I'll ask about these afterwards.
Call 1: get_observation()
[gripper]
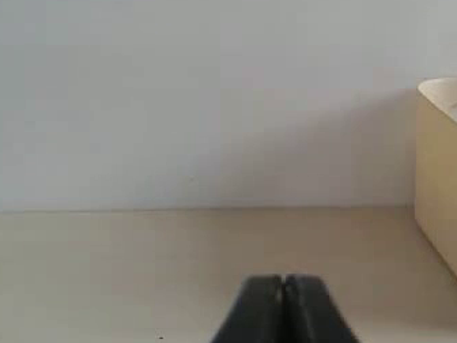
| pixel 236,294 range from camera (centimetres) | 55.3 |
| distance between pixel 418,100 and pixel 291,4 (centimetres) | 14.8 |
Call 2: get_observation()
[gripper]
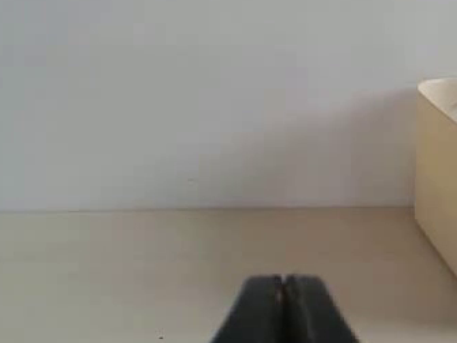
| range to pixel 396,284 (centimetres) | 56.1 |
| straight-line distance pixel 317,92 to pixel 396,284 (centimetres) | 20.3 |
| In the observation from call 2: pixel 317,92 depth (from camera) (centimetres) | 65.0 |
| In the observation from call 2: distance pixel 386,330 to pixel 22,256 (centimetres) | 32.5 |
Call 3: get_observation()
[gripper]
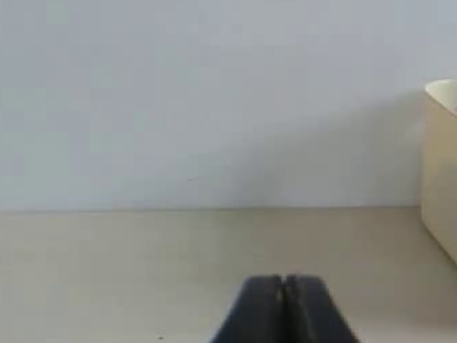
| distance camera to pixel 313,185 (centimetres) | 70.4 |
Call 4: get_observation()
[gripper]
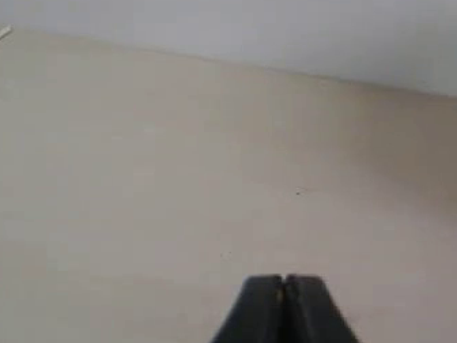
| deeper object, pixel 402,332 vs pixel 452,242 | pixel 452,242 |
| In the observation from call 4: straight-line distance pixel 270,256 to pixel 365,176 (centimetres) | 13.2 |
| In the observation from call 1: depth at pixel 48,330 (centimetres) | 51.4 |
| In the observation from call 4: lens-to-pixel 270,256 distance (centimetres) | 43.6 |
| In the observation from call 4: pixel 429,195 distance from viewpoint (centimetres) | 50.7 |
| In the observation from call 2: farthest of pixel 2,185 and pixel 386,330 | pixel 2,185 |
